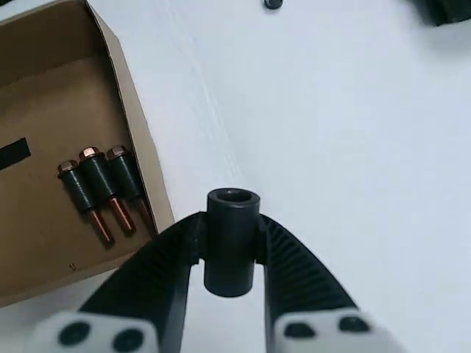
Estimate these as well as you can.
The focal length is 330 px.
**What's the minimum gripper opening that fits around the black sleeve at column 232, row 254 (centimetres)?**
2.1

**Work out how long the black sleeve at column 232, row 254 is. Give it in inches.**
1.7

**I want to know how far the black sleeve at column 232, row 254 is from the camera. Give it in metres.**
0.128

